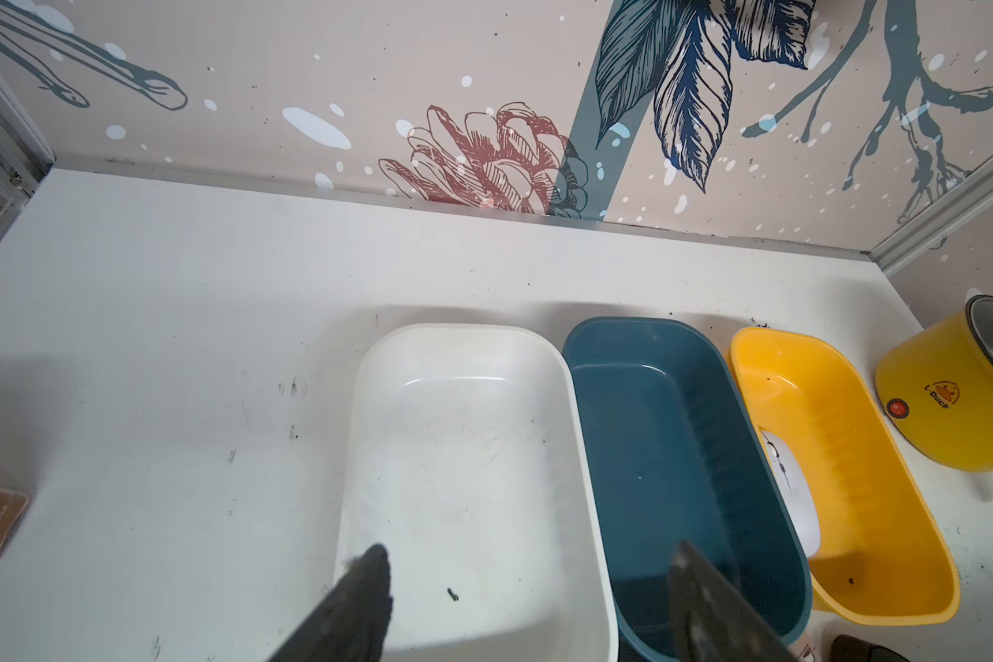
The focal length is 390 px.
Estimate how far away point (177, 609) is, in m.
0.239
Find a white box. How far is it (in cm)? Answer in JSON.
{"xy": [455, 431], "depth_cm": 33.5}
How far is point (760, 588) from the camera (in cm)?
31.0
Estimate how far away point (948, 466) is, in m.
0.468
